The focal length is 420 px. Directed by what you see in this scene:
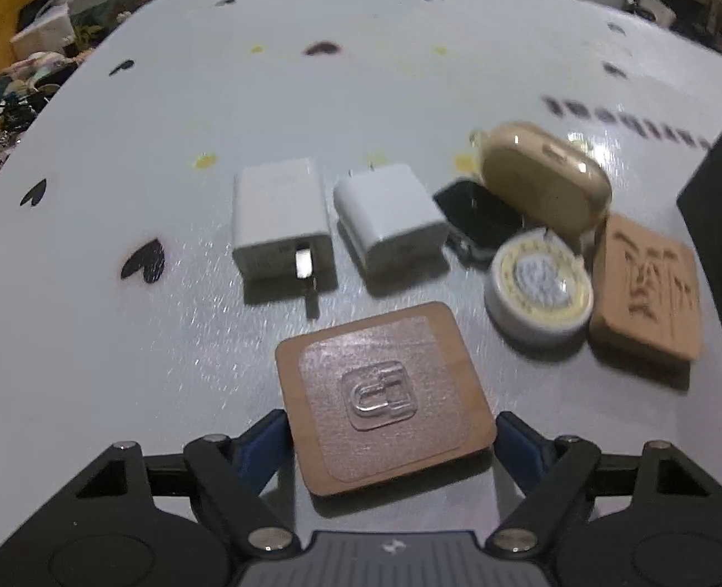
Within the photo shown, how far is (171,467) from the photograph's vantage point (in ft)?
0.292

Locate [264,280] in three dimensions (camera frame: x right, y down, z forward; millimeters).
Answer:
(-47, -7, 198)

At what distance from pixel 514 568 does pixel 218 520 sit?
55mm

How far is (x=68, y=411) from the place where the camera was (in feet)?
0.539

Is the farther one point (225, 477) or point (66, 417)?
point (66, 417)

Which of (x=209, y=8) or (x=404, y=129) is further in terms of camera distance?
(x=209, y=8)

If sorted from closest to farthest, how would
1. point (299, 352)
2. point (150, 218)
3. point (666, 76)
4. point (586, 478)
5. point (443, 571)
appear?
point (443, 571) < point (586, 478) < point (299, 352) < point (150, 218) < point (666, 76)

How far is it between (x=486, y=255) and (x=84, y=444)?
216 millimetres

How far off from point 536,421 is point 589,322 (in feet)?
0.197

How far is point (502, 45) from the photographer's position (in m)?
0.330

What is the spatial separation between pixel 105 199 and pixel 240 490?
0.239 m

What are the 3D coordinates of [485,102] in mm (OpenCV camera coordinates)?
(89, -144, 275)

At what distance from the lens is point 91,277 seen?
203 millimetres

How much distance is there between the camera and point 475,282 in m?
0.196

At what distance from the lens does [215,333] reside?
185 millimetres

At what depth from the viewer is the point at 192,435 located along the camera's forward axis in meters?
0.160

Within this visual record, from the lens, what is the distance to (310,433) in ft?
0.434

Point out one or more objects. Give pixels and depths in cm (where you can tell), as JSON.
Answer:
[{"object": "round white tin", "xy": [541, 294], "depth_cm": 17.2}, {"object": "carved brown block", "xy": [647, 289], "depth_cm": 16.9}, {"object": "gold case", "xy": [547, 178], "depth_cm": 18.5}, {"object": "clear adhesive hook", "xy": [383, 397]}]
